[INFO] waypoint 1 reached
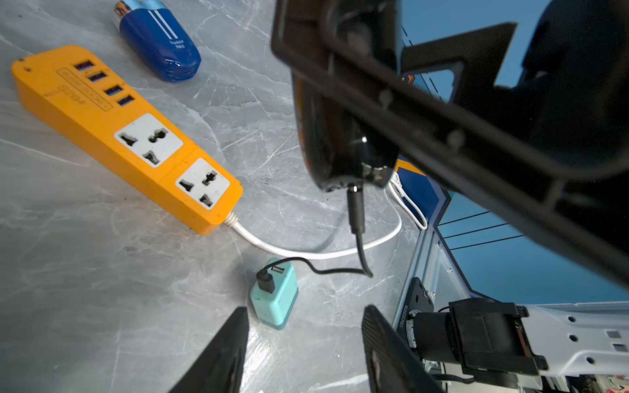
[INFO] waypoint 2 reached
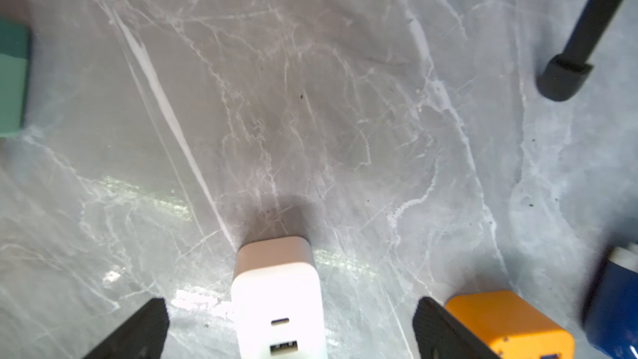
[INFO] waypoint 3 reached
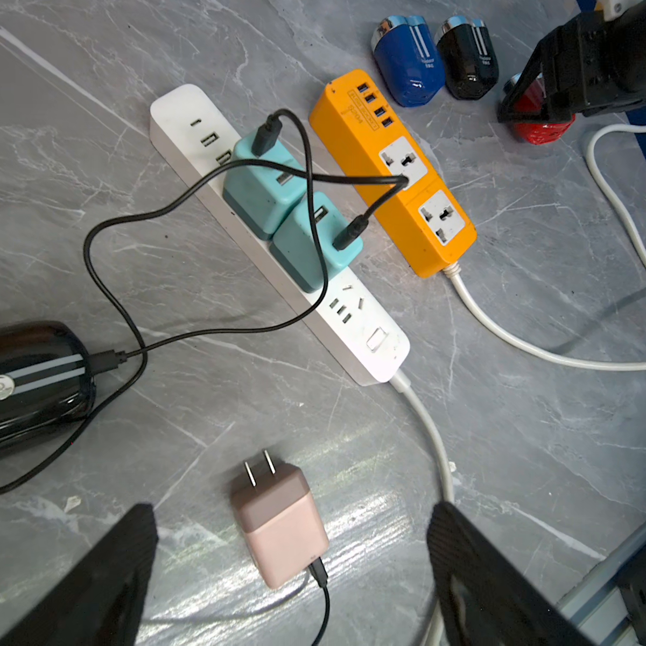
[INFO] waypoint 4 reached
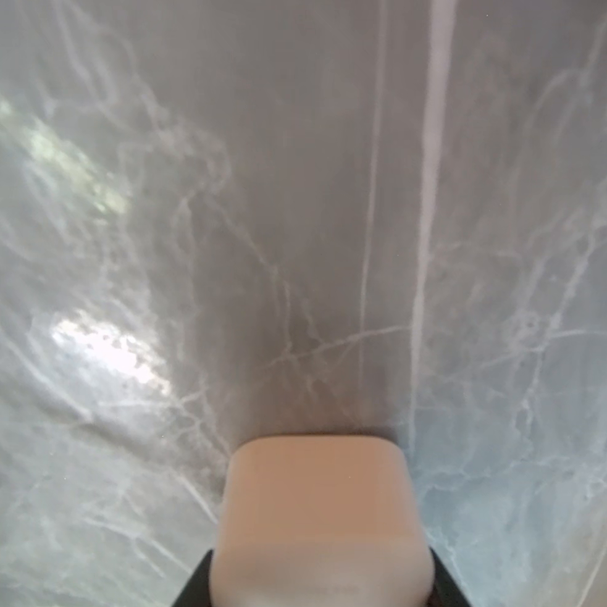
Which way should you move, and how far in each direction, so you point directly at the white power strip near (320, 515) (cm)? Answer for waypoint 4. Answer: Move the gripper 0 cm to the left and 3 cm up.
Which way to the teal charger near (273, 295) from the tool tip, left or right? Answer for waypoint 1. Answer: Looks like left.
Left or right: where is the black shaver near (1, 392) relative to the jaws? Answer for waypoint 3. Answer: I'm going with left.
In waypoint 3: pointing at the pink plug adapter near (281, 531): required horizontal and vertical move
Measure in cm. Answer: About 1 cm to the left and 10 cm down.
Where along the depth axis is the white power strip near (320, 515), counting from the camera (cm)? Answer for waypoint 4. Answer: I'd estimate 7 cm.
